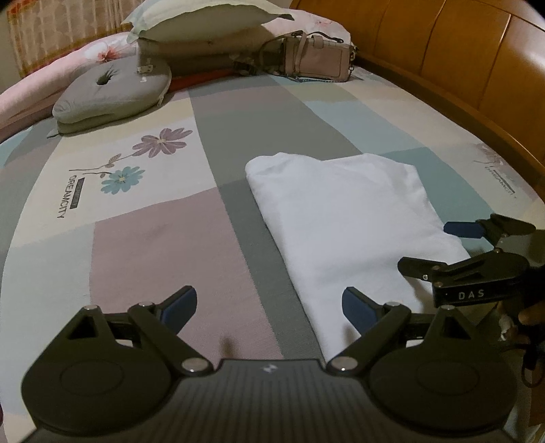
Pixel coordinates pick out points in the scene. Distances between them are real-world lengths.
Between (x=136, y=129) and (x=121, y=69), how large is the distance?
0.264 meters

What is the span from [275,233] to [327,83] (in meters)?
0.592

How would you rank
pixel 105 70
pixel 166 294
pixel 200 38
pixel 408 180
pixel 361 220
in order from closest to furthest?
pixel 166 294, pixel 361 220, pixel 408 180, pixel 105 70, pixel 200 38

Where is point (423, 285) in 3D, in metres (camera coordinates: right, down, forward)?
(0.156, 0.056, 0.221)

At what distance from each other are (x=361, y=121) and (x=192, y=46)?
0.539 m

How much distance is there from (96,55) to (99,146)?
0.415m

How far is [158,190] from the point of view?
31.3cm

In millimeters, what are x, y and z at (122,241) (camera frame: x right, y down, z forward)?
(-168, 12, 254)

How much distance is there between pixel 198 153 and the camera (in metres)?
0.369

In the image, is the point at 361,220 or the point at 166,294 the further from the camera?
the point at 361,220

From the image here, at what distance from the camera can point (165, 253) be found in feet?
0.811

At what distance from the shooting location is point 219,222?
0.277m

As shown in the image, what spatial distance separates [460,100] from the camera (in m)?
0.530

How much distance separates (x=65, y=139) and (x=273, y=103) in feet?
1.620

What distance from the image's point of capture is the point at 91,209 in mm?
287

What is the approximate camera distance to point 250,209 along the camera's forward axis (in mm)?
290

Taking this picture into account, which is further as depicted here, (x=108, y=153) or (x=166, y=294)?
(x=108, y=153)

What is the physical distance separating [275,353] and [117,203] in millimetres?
270

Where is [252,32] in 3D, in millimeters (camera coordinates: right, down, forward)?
(-55, -620, 617)

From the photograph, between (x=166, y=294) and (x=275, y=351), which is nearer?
(x=275, y=351)

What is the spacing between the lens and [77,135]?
43.2 centimetres

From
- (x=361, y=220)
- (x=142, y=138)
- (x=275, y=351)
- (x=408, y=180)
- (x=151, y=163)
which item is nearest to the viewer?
(x=275, y=351)

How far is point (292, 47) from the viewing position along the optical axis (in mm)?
606
